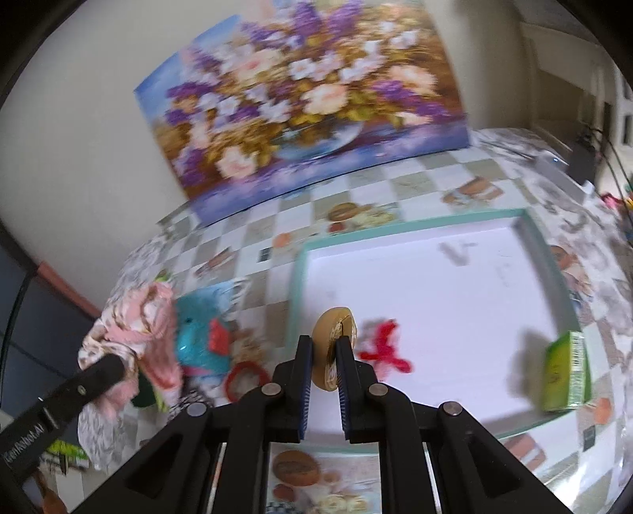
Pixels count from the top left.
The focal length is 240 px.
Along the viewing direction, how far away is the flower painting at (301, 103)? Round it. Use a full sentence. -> The camera is separated from the flower painting at (301, 103) by 13 inches.
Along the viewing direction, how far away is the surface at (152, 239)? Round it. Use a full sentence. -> The camera is separated from the surface at (152, 239) by 25 inches.
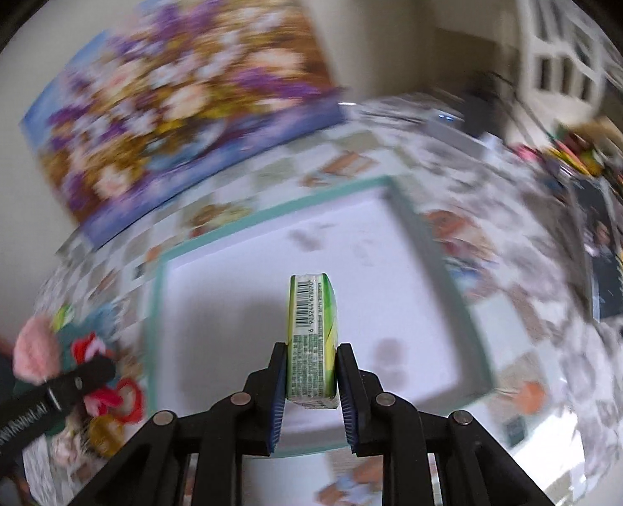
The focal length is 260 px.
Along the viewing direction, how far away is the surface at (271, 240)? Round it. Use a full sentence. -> The camera is separated from the surface at (271, 240) by 11 inches.
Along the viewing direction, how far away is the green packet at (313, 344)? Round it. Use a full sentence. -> The camera is separated from the green packet at (313, 344) by 4 inches.
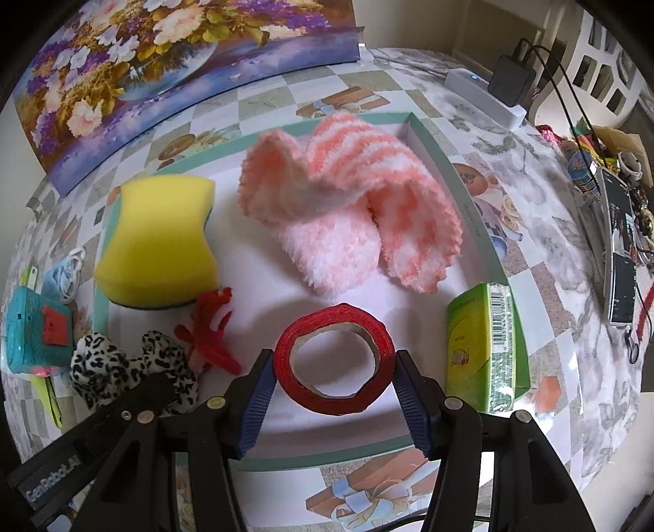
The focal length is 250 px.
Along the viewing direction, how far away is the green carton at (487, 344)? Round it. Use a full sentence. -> The camera is separated from the green carton at (487, 344) by 4 inches.
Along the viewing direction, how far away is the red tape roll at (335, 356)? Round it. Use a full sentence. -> The camera is separated from the red tape roll at (335, 356) by 6 inches.
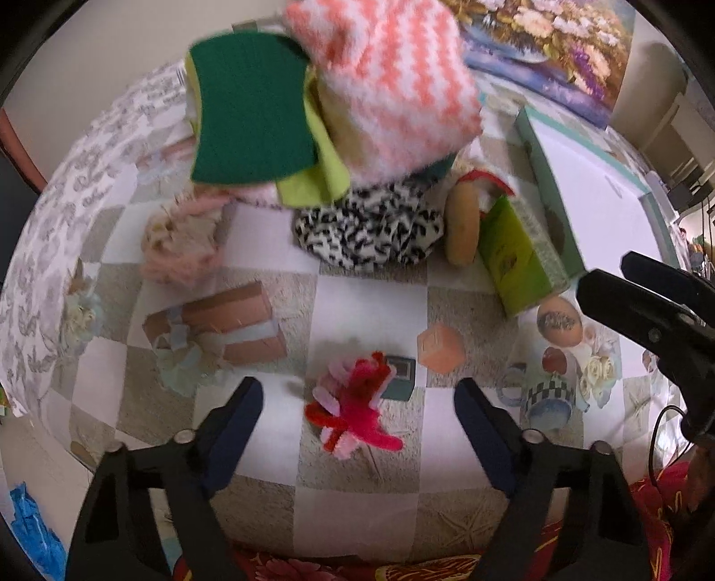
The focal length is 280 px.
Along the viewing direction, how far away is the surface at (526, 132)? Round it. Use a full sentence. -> The camera is separated from the surface at (526, 132) by 9 inches.
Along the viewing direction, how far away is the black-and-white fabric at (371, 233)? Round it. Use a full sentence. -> The camera is separated from the black-and-white fabric at (371, 233) by 6 inches.
